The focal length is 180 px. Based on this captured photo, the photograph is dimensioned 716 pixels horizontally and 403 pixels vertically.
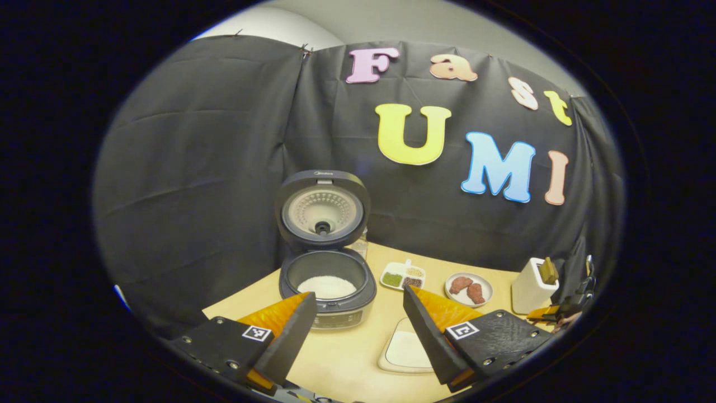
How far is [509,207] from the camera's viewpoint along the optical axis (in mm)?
624

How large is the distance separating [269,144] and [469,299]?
1215mm

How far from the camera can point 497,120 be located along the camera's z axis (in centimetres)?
53.6

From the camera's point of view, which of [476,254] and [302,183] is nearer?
[302,183]

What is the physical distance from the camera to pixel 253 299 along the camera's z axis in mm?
424

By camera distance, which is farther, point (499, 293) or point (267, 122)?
point (267, 122)

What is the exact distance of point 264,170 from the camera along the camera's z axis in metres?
0.842

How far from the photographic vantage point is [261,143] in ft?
2.573

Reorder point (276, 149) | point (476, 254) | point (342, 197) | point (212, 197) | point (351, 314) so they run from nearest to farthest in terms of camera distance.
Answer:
1. point (351, 314)
2. point (342, 197)
3. point (212, 197)
4. point (476, 254)
5. point (276, 149)

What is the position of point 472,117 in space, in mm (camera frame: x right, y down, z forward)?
(508, -458, 590)

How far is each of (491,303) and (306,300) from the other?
69.1 cm

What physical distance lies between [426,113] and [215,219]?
1152mm

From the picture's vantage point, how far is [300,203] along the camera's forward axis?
43.4 cm

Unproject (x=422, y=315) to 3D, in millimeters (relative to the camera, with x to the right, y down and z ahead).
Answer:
(39, 78, 89)

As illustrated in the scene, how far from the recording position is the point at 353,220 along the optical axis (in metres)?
0.511

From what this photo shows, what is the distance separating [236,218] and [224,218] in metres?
0.072

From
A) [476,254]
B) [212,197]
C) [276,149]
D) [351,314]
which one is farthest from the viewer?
[276,149]

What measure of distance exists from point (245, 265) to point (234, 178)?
0.552m

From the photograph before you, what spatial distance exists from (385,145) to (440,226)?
0.498 m

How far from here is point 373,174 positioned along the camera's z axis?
82.6 cm

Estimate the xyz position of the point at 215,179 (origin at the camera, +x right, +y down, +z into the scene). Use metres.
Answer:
(-0.687, -0.150, 0.630)

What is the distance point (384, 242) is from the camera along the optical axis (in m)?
0.894

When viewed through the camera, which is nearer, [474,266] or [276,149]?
[474,266]
